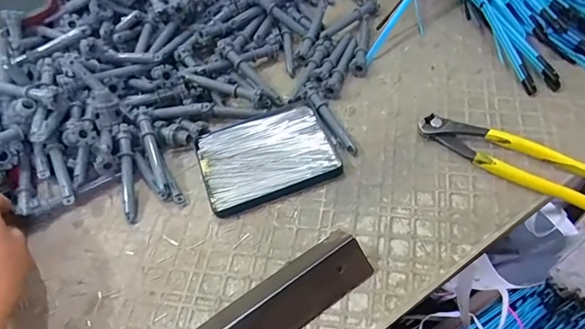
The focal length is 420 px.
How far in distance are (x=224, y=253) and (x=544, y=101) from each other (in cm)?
35.1

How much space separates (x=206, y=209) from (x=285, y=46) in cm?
22.8

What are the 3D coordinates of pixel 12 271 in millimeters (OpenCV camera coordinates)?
(-207, 80, 318)

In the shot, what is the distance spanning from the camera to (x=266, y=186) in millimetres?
391

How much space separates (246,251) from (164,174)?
11.4 centimetres

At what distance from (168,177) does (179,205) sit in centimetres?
3.1

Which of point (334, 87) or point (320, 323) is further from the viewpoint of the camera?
point (334, 87)

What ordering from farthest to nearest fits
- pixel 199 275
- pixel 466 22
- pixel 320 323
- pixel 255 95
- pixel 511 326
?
pixel 511 326 → pixel 466 22 → pixel 255 95 → pixel 199 275 → pixel 320 323

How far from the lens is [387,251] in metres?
0.339

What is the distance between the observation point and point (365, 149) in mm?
410

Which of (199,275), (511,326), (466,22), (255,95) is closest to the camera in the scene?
(199,275)

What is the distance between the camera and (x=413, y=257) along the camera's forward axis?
33.3 centimetres

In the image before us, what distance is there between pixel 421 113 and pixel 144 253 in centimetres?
29.9

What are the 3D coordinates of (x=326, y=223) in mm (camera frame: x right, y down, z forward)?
(30, 52, 364)

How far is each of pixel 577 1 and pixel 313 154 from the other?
329 millimetres

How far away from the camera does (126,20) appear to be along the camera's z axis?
49.9 centimetres

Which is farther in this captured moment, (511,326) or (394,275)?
(511,326)

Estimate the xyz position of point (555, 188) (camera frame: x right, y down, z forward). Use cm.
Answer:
(22.0, 2.1, 33.6)

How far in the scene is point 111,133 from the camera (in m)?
0.418

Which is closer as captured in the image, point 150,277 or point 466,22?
point 150,277

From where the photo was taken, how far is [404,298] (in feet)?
1.027

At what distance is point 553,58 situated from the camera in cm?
44.4

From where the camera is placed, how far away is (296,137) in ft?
1.376
